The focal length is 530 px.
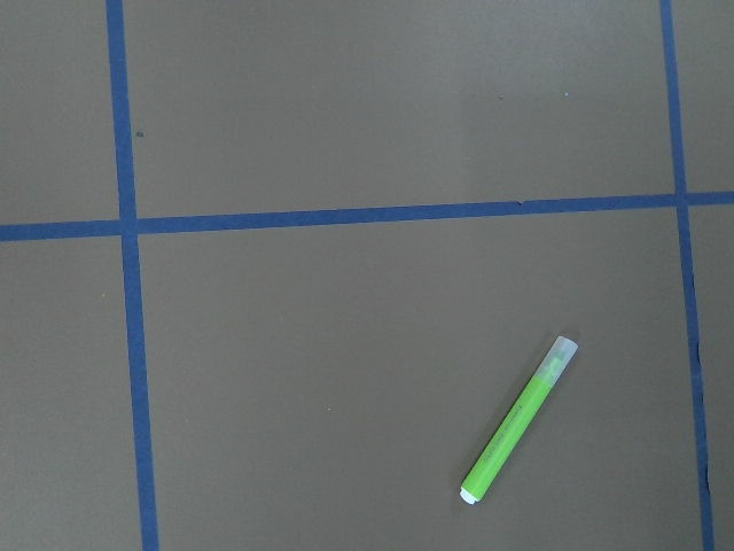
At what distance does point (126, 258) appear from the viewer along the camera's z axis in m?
0.34

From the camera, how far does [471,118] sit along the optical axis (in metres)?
0.38

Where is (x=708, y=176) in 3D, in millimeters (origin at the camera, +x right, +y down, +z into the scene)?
(268, -80, 417)

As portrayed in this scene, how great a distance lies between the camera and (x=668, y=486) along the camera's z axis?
15.91 inches

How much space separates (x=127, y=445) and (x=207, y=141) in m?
0.20

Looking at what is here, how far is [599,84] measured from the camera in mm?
402

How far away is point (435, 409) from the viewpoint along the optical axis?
0.37m

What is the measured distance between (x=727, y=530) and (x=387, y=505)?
0.903 ft

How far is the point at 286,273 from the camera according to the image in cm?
35.7

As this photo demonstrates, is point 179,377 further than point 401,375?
No

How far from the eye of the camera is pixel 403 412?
36.9cm

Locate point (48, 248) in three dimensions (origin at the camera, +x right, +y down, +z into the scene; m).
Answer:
(-0.199, -0.018, 0.332)

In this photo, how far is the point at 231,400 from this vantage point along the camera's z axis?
34.9 centimetres

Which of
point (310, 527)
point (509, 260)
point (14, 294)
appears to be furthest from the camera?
point (509, 260)

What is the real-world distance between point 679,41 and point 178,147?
1.272 ft

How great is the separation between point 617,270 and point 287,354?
0.829 feet

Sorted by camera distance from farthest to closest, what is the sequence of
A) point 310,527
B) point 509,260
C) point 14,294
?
point 509,260 → point 310,527 → point 14,294

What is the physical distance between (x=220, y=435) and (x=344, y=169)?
0.642ft

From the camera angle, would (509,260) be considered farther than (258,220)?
Yes

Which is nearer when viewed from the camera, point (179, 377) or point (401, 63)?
point (179, 377)

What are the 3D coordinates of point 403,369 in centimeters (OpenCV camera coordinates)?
(2.5, 6.3, 37.0)

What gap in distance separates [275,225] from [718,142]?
35.2 cm

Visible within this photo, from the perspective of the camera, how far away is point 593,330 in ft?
1.30
